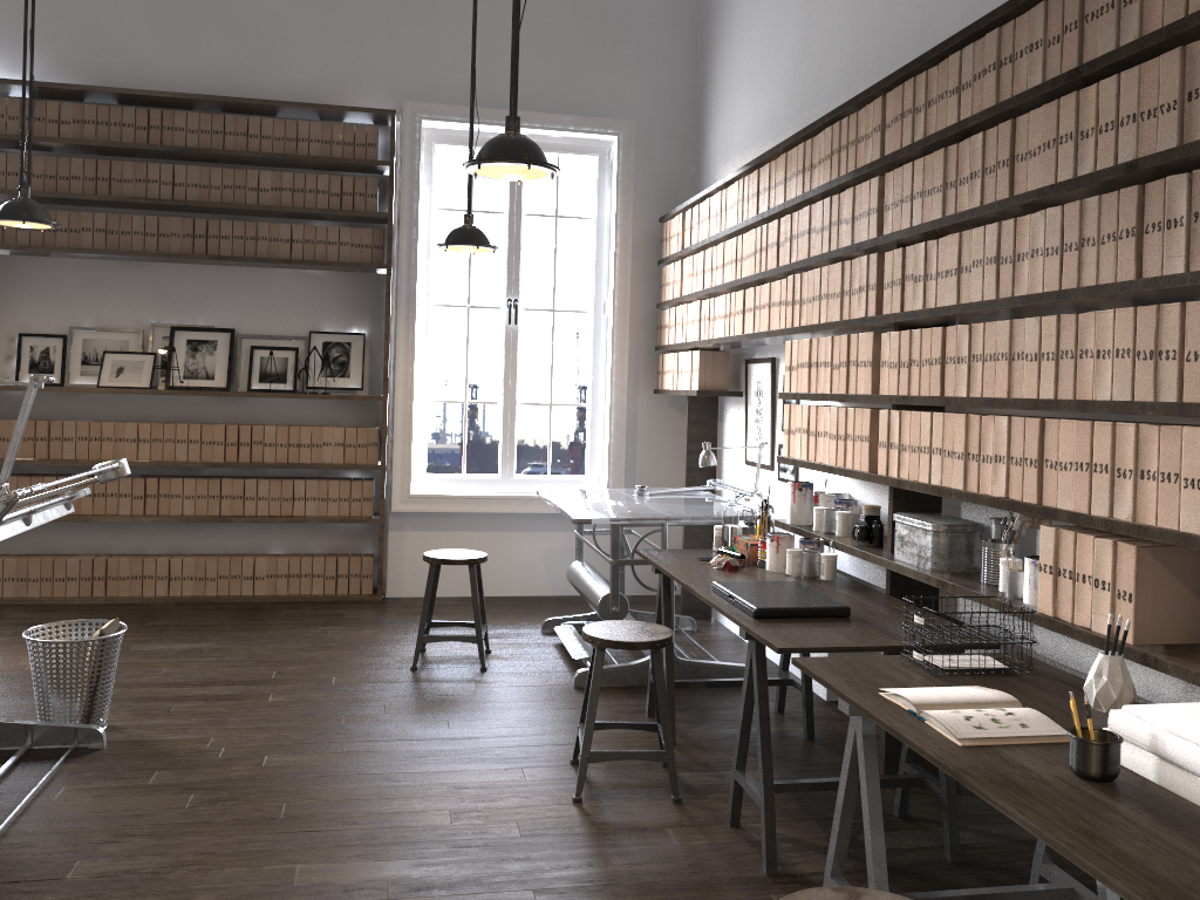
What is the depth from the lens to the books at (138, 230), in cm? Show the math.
Edges: (138, 214), (137, 251)
Real size across the view ≈ 22.3 cm
Apparent size = √((138 − 137)² + (251 − 214)²) = 37 px
Focal length ≈ 1040 px
Depth = focal length × real size ÷ apparent size = 1040 × 22.3 ÷ 37 = 626.8 cm
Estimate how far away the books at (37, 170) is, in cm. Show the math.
Edges: (38, 153), (37, 191)
Real size across the view ≈ 22.3 cm
Apparent size = √((38 − 37)² + (191 − 153)²) = 38 px
Depth = focal length × real size ÷ apparent size = 1040 × 22.3 ÷ 38 = 610.3 cm
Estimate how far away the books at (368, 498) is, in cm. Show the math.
Edges: (369, 479), (367, 517)
Real size across the view ≈ 23.9 cm
Apparent size = √((369 − 367)² + (517 − 479)²) = 38 px
Depth = focal length × real size ÷ apparent size = 1040 × 23.9 ÷ 38 = 654.1 cm
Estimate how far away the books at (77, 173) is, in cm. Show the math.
Edges: (77, 157), (76, 193)
Real size across the view ≈ 21.5 cm
Apparent size = √((77 − 76)² + (193 − 157)²) = 36 px
Depth = focal length × real size ÷ apparent size = 1040 × 21.5 ÷ 36 = 621.1 cm
